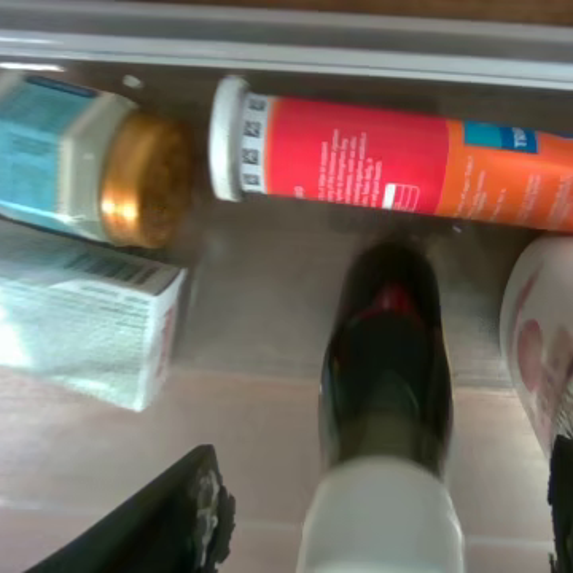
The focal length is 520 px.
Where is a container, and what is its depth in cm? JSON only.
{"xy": [74, 164], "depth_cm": 13.3}
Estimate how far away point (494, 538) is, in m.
0.237
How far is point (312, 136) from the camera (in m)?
0.137
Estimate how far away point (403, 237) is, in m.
0.182
